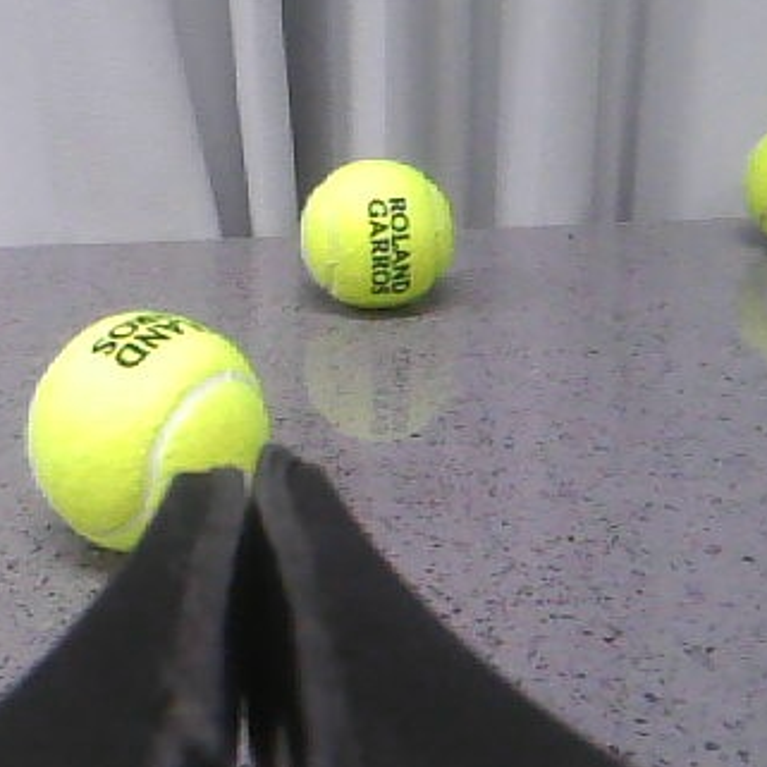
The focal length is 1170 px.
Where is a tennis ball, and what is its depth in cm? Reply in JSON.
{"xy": [151, 397], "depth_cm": 30.8}
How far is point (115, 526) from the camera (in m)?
0.316
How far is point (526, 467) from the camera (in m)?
0.379
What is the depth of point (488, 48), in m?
0.658
